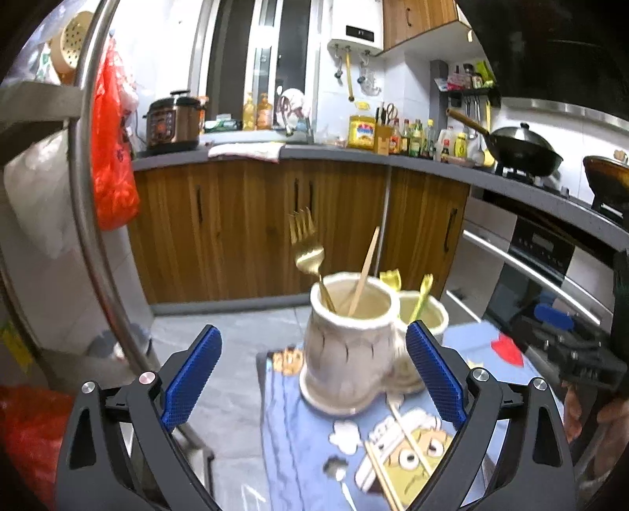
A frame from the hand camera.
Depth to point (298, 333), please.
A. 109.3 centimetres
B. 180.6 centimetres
A.
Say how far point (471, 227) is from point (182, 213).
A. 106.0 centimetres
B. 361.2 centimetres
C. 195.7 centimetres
A.
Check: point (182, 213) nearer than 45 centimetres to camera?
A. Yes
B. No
B.
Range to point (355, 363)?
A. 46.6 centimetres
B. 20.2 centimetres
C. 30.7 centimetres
B.
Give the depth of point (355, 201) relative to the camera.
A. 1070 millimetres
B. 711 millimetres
A.
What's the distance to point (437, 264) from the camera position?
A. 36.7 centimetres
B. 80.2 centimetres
B.
